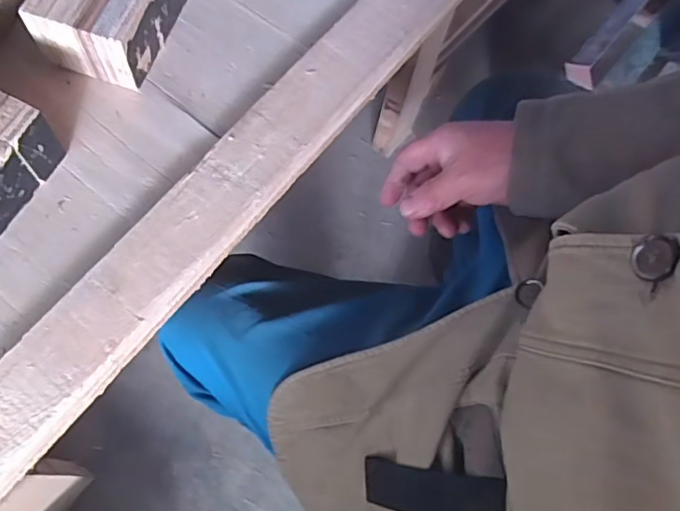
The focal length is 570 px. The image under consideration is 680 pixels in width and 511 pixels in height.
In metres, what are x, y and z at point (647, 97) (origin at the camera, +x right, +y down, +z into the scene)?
(0.211, -0.109, 0.420)

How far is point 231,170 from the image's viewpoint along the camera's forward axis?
44.9cm

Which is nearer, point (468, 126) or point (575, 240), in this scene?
point (575, 240)

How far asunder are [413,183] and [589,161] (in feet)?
0.49

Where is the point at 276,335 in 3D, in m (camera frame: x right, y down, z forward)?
(-0.058, 0.072, 0.500)

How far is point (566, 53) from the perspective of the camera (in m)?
1.49

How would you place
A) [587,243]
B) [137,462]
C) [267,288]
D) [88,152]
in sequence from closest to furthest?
[587,243]
[88,152]
[267,288]
[137,462]

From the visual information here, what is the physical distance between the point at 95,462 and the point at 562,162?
879 mm

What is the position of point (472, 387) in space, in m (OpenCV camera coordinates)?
(0.091, 0.093, 0.407)

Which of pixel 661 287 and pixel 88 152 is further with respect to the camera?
pixel 88 152

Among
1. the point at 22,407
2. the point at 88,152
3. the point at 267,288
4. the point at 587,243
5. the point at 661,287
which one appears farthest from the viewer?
the point at 267,288

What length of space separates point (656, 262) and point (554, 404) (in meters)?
0.08

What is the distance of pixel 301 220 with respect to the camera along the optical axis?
3.735ft

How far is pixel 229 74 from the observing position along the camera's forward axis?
50.5 centimetres

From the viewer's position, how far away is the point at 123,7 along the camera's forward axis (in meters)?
0.44

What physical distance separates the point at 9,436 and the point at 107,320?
99 millimetres

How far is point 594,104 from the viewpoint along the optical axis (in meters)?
0.43

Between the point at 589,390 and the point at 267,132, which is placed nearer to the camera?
the point at 589,390

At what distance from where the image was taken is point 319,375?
47.2 centimetres

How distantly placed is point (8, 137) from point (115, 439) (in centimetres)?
73.1

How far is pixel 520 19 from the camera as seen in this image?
1.42 meters

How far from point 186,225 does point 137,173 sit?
2.82 inches

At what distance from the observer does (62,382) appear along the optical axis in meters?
0.37
